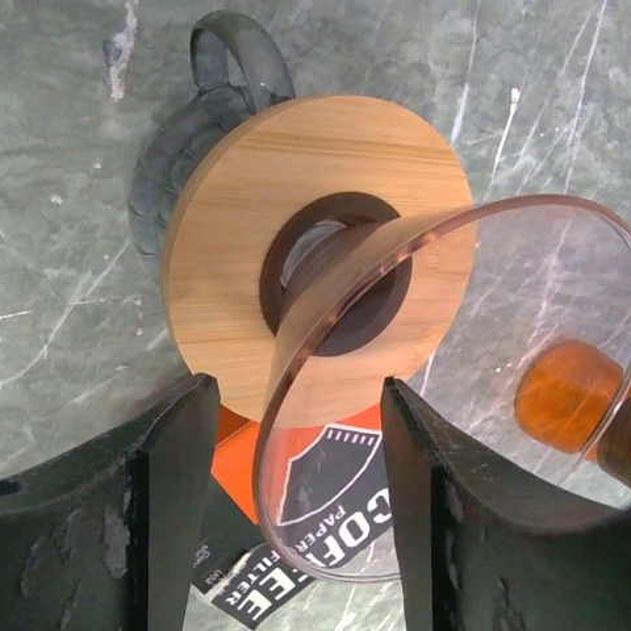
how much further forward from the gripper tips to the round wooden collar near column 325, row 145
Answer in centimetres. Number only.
7.3
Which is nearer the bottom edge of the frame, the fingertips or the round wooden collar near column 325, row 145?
The fingertips.
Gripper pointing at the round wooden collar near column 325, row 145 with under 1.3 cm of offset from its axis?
No.
